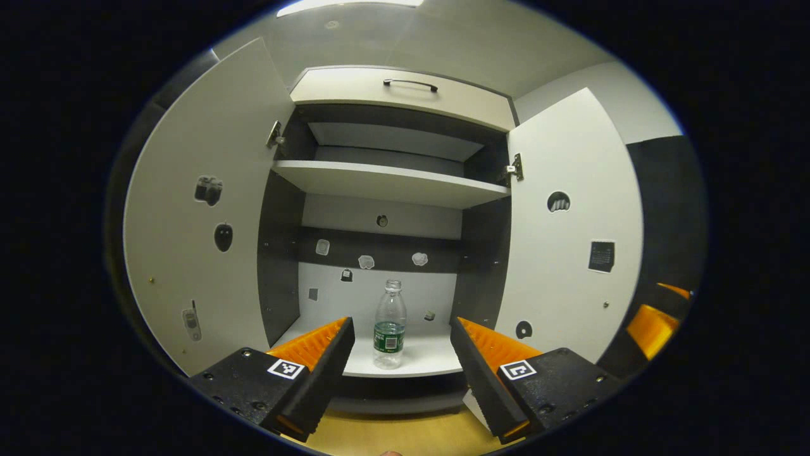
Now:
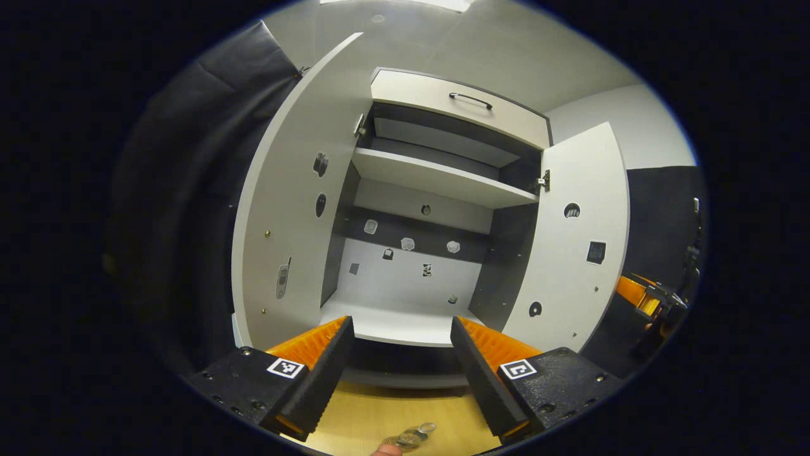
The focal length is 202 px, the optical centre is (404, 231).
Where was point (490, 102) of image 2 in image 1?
[434, 83]
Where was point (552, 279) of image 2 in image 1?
[541, 293]
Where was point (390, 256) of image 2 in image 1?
[349, 277]
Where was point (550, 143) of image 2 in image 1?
[516, 122]
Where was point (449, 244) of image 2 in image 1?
[415, 257]
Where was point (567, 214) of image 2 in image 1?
[552, 207]
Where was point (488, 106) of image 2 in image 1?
[433, 88]
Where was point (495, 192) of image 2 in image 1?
[457, 190]
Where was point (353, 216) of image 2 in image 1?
[301, 237]
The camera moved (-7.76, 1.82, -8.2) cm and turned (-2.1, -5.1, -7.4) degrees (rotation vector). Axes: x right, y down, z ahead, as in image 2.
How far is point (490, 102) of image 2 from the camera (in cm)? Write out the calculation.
In image 1: (434, 83)
Lens distortion: too large to triangulate
Estimated depth ≈ 39.0 cm
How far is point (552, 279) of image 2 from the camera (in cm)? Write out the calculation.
In image 1: (541, 293)
Lens distortion: too large to triangulate
Estimated depth ≈ 31.2 cm
